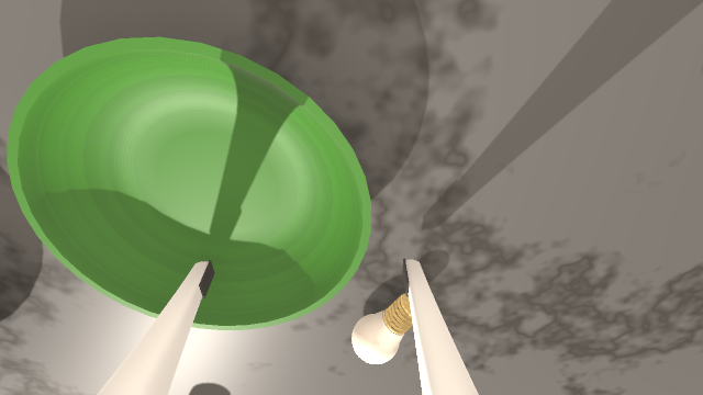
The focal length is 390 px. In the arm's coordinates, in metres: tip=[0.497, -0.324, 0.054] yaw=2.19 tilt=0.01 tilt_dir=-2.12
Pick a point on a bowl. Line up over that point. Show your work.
Bowl: at (189, 181)
Where the gripper would land: (310, 248)
Offset right in the image ~ -0.044 m
Offset up in the image ~ 0.037 m
Image right, in the arm's axes = (cos(yaw), sin(yaw)) = (cos(2.19), sin(2.19)) = (-0.580, 0.814)
Image up, in the arm's axes = (-sin(yaw), cos(yaw)) = (-0.814, -0.580)
Move = offset right * image right + offset up * image up = -0.044 * (-0.580, 0.814) + 0.037 * (-0.814, -0.580) = (-0.005, -0.057) m
Goal = tip + move = (0.497, -0.324) + (-0.005, -0.057) = (0.492, -0.381) m
Distance to move = sqrt((-0.005)**2 + (-0.057)**2) = 0.057 m
Already lined up (within 0.02 m)? 0.057 >= 0.02, so no
